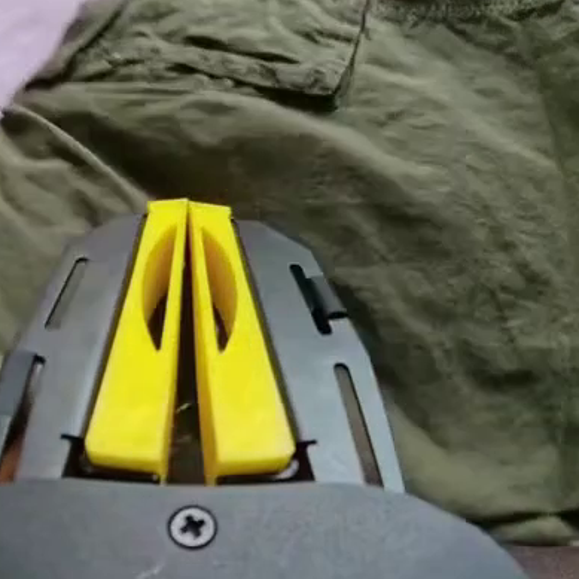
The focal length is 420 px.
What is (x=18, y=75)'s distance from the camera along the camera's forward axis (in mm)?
343

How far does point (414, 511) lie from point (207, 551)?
2.9 centimetres

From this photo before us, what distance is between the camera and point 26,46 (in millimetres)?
364

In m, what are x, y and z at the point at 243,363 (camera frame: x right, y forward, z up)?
(-0.008, 0.076, -0.013)

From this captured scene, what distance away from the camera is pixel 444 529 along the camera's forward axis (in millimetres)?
56

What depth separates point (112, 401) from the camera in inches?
2.56

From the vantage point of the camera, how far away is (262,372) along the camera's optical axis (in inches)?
2.96

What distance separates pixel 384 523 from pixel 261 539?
1.7 centimetres

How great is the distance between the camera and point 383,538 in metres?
0.05

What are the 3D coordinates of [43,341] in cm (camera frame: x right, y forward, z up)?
(-4.4, 6.8, -1.1)

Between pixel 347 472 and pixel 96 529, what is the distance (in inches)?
1.49

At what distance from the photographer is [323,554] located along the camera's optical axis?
0.05m

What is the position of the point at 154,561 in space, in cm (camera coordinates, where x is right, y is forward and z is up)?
(-1.4, 4.5, -3.5)

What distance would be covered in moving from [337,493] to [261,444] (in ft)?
0.05

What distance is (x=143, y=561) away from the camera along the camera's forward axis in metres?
0.04

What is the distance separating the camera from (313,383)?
0.248 feet
